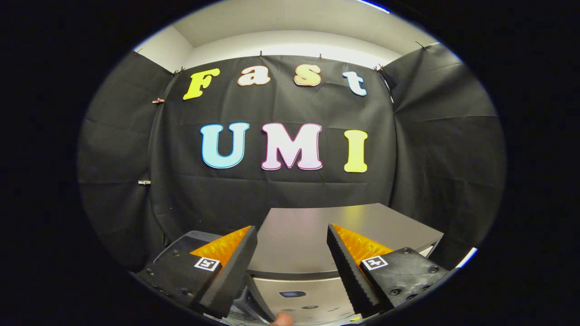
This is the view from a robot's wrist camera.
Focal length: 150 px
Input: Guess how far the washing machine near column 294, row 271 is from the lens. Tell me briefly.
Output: The depth is 156 millimeters.
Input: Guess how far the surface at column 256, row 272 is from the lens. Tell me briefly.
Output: The depth is 155 millimeters.
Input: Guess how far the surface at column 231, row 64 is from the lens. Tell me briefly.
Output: The depth is 806 millimeters.
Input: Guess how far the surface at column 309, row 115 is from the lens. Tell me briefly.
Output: The depth is 867 millimeters.
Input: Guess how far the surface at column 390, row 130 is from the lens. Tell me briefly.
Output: The depth is 868 millimeters.
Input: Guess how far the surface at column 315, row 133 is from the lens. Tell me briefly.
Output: The depth is 871 millimeters.
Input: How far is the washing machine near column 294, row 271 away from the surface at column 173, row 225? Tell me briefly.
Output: Estimated: 1171 millimeters.
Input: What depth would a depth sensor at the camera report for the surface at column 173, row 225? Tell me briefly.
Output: 782 millimeters.
